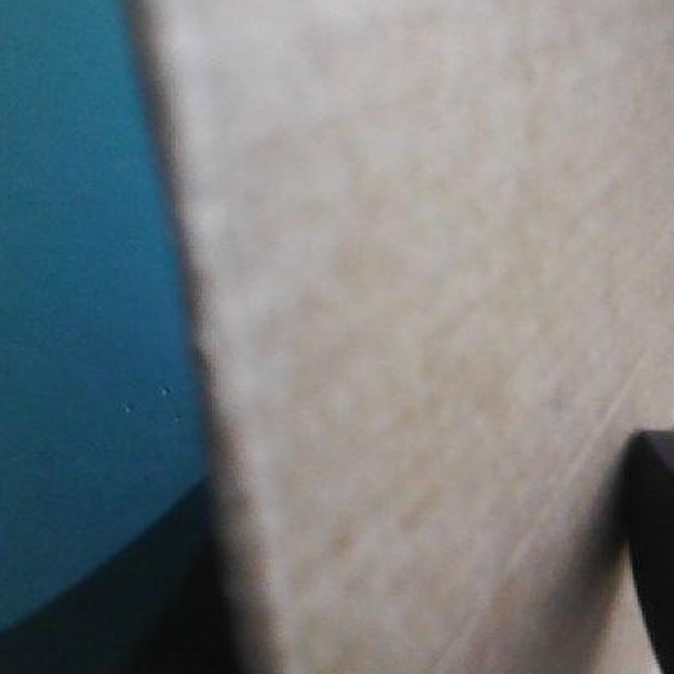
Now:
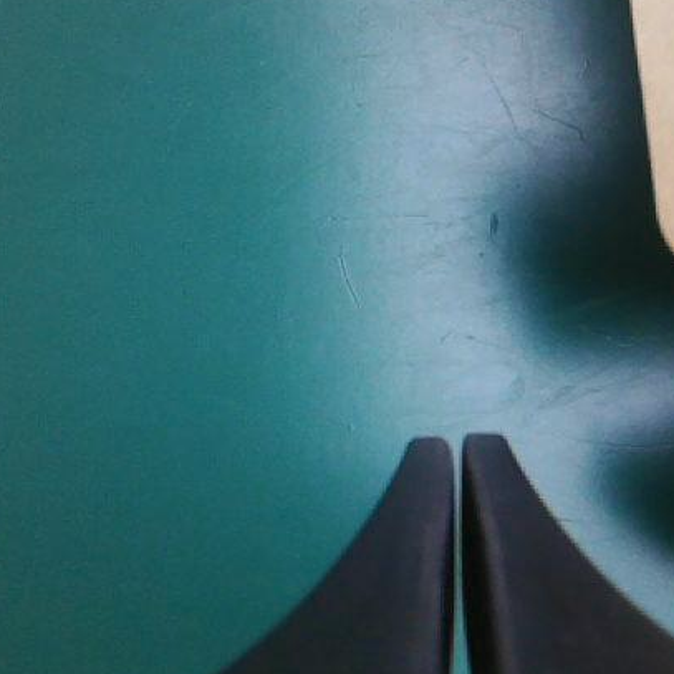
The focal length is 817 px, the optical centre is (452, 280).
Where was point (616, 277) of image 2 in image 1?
out of view
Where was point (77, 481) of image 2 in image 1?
out of view
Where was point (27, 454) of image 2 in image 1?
out of view
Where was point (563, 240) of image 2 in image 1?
out of view
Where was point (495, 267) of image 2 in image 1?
out of view
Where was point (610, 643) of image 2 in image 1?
on the gripper
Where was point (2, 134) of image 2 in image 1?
out of view
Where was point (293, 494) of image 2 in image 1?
out of view
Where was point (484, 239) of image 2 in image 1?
out of view
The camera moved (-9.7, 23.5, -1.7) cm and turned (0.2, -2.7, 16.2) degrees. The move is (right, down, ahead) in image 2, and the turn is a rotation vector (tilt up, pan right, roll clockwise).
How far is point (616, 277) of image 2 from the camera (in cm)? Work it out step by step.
In image 1: out of view, so can't triangulate
Depth by eye ≈ 27.8 cm
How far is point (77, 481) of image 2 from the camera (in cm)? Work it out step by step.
In image 1: out of view, so can't triangulate
Depth by eye ≈ 24.8 cm
